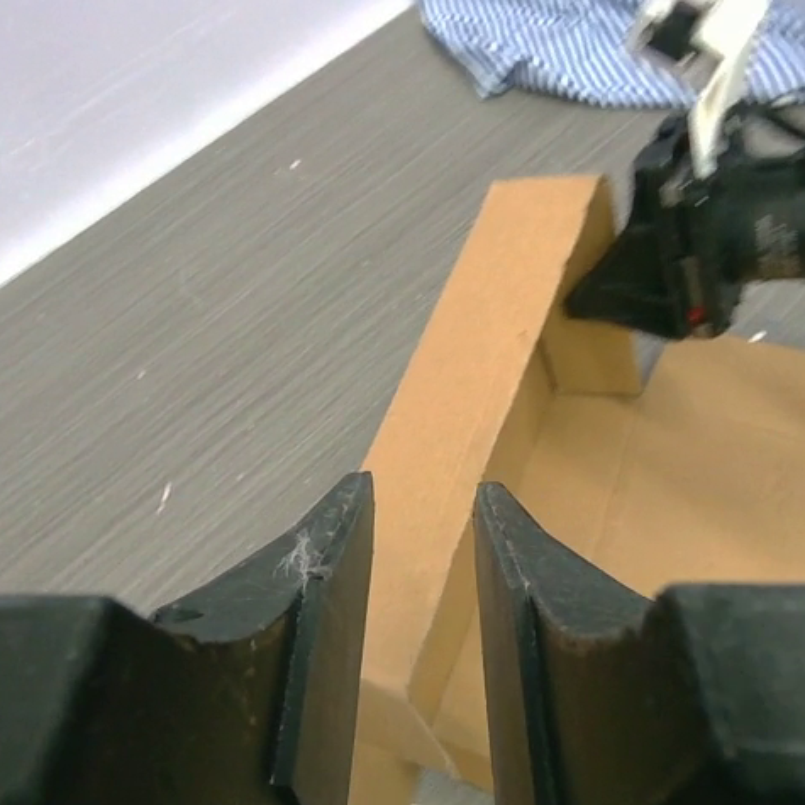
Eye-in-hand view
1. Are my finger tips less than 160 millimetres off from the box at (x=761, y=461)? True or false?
False.
